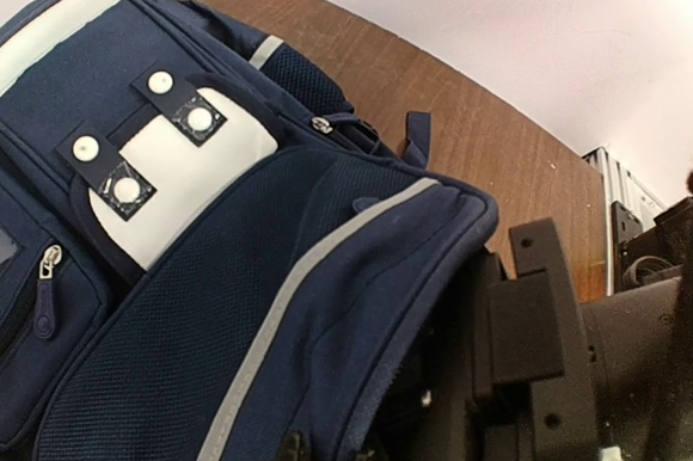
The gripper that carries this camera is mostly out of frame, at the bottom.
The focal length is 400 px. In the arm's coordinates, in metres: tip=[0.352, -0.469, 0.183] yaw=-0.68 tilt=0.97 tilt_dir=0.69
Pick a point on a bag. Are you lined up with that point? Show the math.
Bag: pixel (192, 268)
Where the gripper would land, going straight down: (330, 449)
Error right in the picture ≈ -0.046 m
Error up in the picture ≈ 0.077 m
Picture right, in the arm's axes = (cos(yaw), sin(yaw)) = (cos(-0.68), sin(-0.68)) = (0.778, -0.629)
Picture up, in the arm's axes = (-sin(yaw), cos(yaw)) = (0.629, 0.778)
Move = error right × picture right + error up × picture up = -0.046 × (0.778, -0.629) + 0.077 × (0.629, 0.778) = (0.013, 0.089) m
Target = tip + move = (0.352, -0.469) + (0.013, 0.089) = (0.365, -0.380) m
Length of the move = √(0.013² + 0.089²) = 0.090 m
Lined up (within 0.02 m)? 0.090 ≥ 0.02, so no
